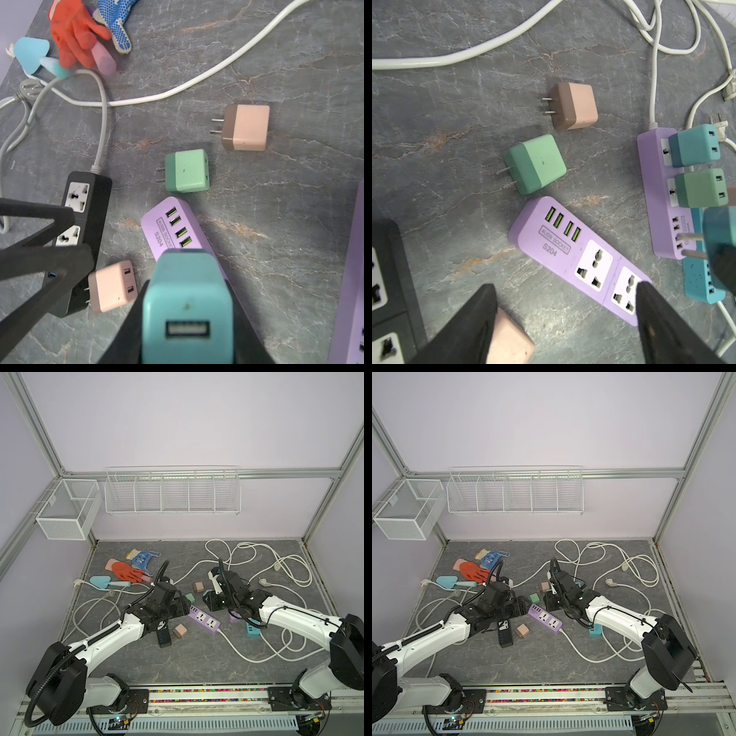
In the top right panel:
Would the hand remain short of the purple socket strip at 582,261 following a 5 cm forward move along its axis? yes
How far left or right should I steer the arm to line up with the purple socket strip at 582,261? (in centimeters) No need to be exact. right: 2 cm
